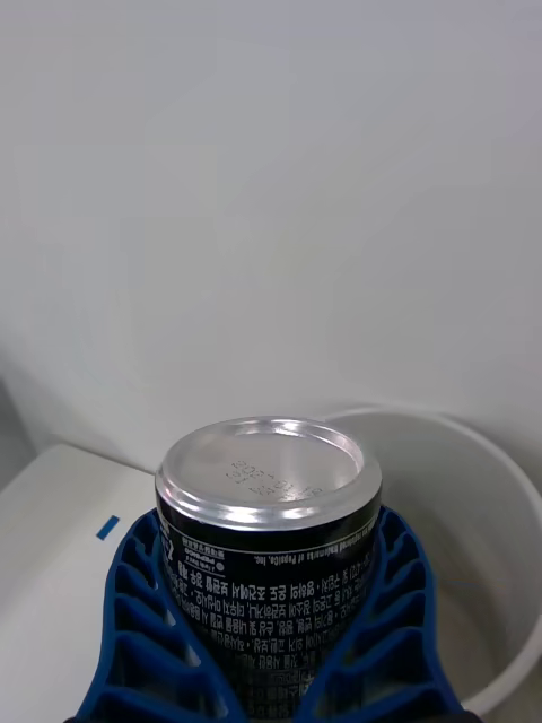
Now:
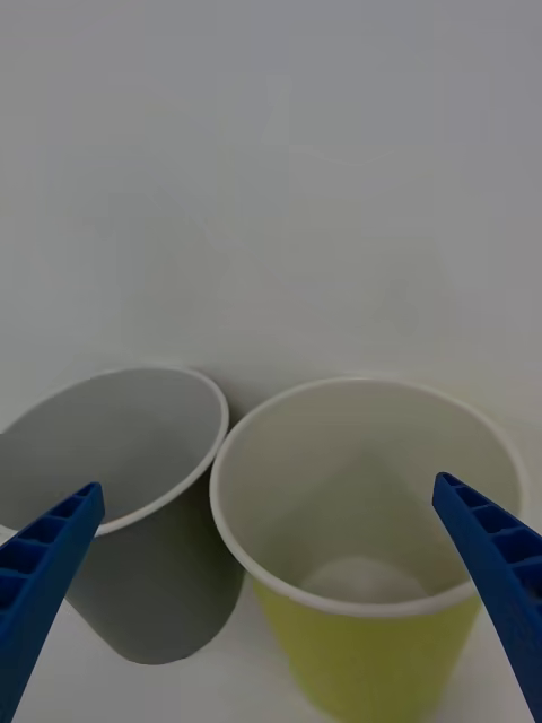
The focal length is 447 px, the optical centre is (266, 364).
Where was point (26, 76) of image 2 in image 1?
[268, 38]
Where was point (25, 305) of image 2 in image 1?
[239, 335]
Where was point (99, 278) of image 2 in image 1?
[345, 309]
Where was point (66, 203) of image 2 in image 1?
[308, 215]
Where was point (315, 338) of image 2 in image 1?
out of view
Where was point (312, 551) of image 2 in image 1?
out of view
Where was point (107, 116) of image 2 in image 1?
[393, 82]
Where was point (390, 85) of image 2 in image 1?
out of view
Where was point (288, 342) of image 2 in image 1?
out of view
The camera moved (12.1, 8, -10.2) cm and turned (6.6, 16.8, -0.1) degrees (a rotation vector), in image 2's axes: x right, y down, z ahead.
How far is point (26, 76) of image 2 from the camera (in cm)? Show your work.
Same point in image 1: (268, 38)
Lens distortion: too large to triangulate
Depth by eye ~ 34.9 cm
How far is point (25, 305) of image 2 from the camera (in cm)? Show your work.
Same point in image 1: (239, 335)
Lens distortion: small
With the camera's turn undone = (239, 335) rotated by (-6.6, -16.8, 0.1) degrees = (101, 387)
Shift in y = 387 - 305 = 82 px
Pixels from centre = 387 - 364 = 23 px
Depth = (focal length * move down - pixels from centre * move ahead) / shift = (447 * 8 - 23 * (-10.2)) / 82 = (3576 - (-234.6)) / 82 = 3810.6 / 82 = 46.5 cm
